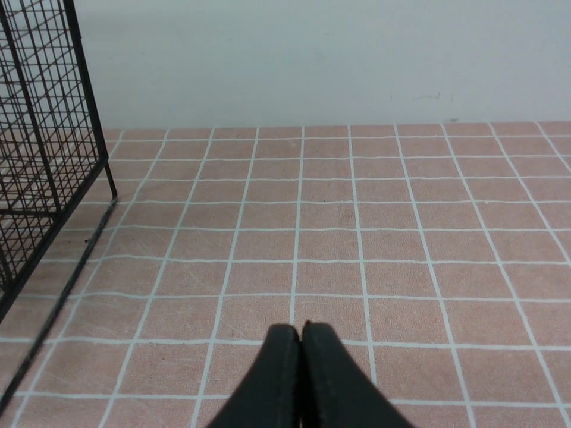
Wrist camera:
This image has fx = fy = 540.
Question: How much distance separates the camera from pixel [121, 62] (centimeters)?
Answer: 57.2

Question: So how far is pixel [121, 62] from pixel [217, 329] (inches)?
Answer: 13.4

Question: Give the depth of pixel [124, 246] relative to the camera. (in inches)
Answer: 17.4

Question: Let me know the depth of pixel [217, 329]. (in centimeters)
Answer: 36.3

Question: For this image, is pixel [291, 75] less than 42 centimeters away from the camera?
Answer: nope

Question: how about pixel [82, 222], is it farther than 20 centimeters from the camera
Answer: yep

